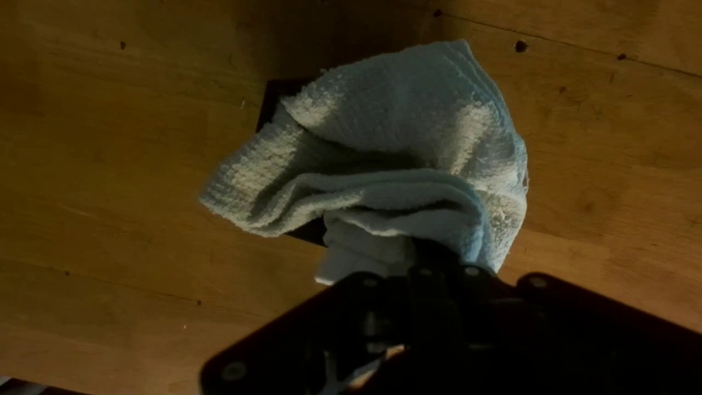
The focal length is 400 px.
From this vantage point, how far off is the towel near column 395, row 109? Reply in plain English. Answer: The towel near column 395, row 109 sits 0.191 m from the camera.
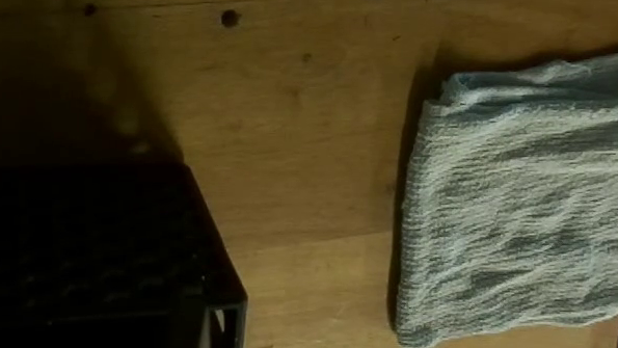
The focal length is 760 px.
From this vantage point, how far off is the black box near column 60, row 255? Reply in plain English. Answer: The black box near column 60, row 255 sits 0.311 m from the camera.
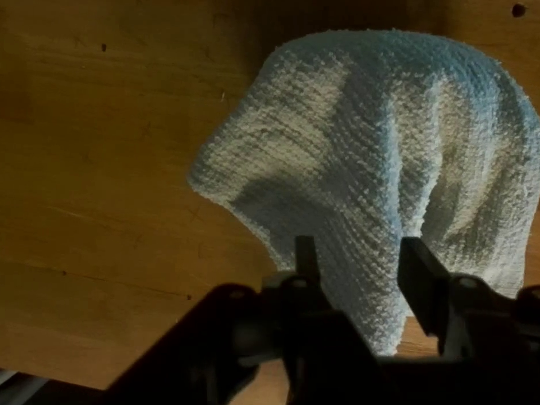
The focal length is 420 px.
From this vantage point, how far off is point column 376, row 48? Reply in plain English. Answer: Point column 376, row 48 sits 0.187 m from the camera.
